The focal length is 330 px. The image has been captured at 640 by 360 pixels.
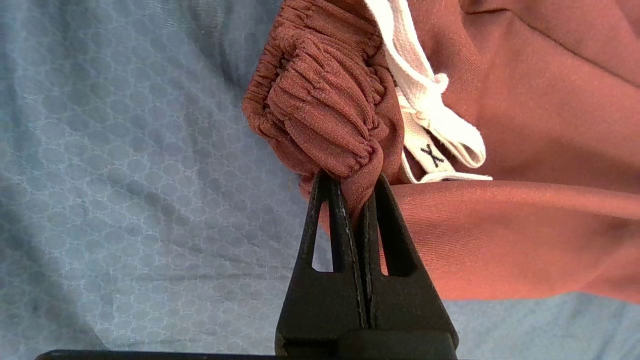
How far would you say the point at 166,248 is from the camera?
0.473ft

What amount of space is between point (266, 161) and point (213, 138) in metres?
0.03

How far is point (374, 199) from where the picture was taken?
0.11 m

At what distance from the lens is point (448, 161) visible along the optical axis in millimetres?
159

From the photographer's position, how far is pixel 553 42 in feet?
0.61

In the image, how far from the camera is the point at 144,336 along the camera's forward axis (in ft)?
0.49

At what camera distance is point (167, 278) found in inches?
5.81

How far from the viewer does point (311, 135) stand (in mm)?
113

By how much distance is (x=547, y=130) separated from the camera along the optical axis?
0.19 meters

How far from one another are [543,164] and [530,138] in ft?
0.07

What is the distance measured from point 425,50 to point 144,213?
0.485ft

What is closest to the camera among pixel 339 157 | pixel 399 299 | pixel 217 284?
pixel 399 299

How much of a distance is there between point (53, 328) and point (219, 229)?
0.07m

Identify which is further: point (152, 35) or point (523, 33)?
point (523, 33)

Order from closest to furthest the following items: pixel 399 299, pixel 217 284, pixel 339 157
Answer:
pixel 399 299 → pixel 339 157 → pixel 217 284

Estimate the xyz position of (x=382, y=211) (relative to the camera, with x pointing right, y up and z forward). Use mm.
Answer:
(21, -9, 109)

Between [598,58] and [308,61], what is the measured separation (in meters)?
0.19

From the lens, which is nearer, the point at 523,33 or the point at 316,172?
the point at 316,172

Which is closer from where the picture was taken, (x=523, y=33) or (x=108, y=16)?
(x=108, y=16)

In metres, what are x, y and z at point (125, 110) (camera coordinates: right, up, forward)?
(-0.078, 0.029, 0.130)

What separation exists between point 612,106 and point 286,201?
8.10 inches

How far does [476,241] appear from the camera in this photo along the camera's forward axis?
0.550ft

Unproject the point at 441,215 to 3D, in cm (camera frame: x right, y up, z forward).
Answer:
(5.7, -1.5, 15.4)
